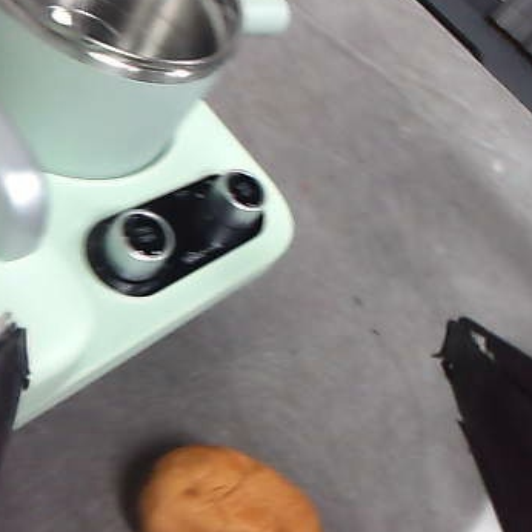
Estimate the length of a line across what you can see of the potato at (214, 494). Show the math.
Real span ≈ 8.8 cm
Opposite edges: (140, 494), (305, 494)
Apparent span = 305 − 140 = 165 px
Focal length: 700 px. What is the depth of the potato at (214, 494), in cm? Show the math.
Distance = focal length × real span / apparent span = 700 × 8.8 / 165 = 37.3 cm
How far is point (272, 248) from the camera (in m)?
0.437
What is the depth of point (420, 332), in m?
0.539
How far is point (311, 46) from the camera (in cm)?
74.6
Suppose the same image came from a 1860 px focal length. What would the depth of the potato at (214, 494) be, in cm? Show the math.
Distance = focal length × real span / apparent span = 1860 × 8.8 / 165 = 99.2 cm
